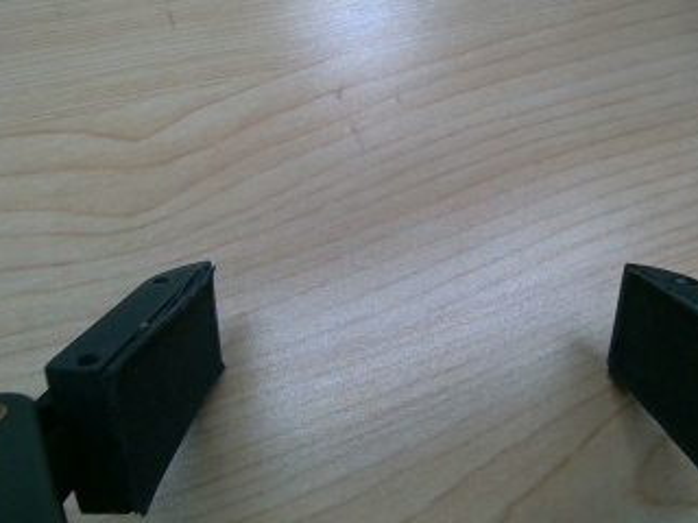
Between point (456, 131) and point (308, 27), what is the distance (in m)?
0.062

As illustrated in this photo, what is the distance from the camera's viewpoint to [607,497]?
8.7cm

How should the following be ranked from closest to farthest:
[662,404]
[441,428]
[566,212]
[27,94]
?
[662,404] → [441,428] → [566,212] → [27,94]

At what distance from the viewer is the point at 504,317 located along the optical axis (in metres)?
0.105

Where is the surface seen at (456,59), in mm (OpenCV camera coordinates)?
(33, -62, 142)

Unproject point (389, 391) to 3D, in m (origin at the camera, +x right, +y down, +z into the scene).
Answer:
(0.009, 0.027, 0.099)

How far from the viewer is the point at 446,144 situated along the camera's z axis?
0.128 m

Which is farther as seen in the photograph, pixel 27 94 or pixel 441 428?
pixel 27 94

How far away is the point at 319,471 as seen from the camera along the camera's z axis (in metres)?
0.092

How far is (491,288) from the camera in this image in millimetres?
108

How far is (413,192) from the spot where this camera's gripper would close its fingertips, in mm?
26

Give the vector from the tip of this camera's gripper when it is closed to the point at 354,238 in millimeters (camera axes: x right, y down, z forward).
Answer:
(-14, -13, 3)

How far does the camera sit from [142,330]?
0.069 m

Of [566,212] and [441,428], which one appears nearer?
[441,428]

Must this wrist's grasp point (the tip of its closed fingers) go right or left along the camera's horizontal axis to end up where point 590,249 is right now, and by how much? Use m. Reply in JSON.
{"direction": "right", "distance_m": 0.043}

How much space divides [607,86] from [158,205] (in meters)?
0.131

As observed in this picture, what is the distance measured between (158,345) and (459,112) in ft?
0.334

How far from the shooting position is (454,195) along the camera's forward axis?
12.0 cm

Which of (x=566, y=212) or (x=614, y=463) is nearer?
(x=614, y=463)

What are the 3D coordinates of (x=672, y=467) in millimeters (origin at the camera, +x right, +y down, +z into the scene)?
(63, 40, 89)

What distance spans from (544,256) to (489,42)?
0.075 meters

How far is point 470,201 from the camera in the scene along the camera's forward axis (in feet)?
0.391

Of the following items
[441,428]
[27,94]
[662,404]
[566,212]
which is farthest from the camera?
[27,94]

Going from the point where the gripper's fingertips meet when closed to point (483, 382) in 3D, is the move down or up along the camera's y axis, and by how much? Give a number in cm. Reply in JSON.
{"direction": "down", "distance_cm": 1.8}

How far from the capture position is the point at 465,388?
3.85 inches

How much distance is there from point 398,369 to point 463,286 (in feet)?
0.082

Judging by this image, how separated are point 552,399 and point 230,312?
72mm
